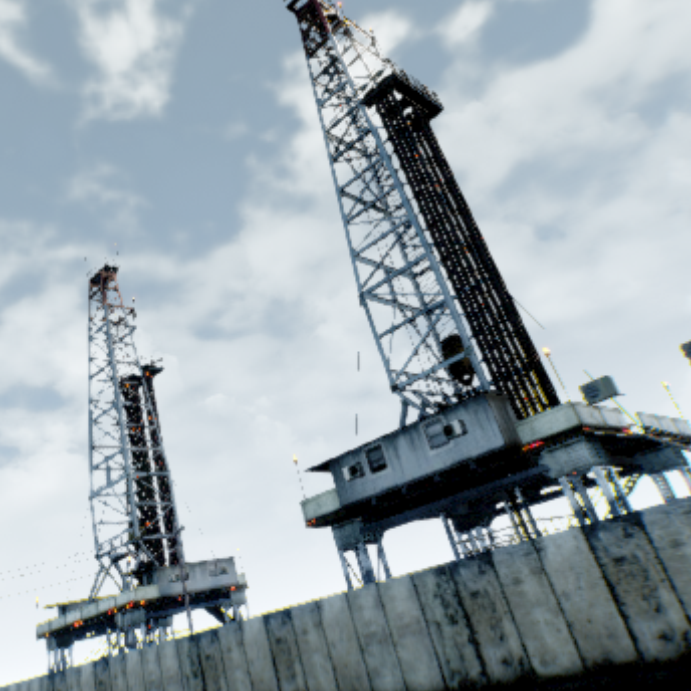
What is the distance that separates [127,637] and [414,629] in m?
28.4

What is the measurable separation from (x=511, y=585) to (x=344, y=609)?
537 centimetres

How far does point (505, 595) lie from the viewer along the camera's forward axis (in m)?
17.3

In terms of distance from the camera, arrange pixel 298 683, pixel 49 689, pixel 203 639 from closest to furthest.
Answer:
pixel 298 683
pixel 203 639
pixel 49 689

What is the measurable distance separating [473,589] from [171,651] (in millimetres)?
13080

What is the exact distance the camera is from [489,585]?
57.8 feet

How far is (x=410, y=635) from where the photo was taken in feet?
61.5

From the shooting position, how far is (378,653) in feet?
63.2

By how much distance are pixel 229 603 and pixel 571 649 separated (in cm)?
3636

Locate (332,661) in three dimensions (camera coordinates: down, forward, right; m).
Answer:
(9.36, 20.16, -0.65)

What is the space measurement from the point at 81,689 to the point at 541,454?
72.1ft

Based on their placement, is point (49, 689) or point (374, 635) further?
point (49, 689)

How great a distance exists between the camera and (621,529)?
52.4 ft

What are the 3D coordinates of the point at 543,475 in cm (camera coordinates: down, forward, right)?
(424, 2348, 630)

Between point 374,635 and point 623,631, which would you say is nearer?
point 623,631

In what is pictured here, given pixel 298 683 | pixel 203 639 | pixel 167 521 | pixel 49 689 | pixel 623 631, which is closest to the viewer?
pixel 623 631

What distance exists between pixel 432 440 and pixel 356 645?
6972 mm

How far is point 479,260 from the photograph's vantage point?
110 feet

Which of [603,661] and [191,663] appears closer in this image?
[603,661]

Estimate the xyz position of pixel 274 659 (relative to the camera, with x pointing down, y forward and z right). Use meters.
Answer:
(10.09, 21.52, -2.56)

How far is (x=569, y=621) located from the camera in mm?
16420

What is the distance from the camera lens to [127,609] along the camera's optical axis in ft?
133

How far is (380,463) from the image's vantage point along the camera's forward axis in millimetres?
24306
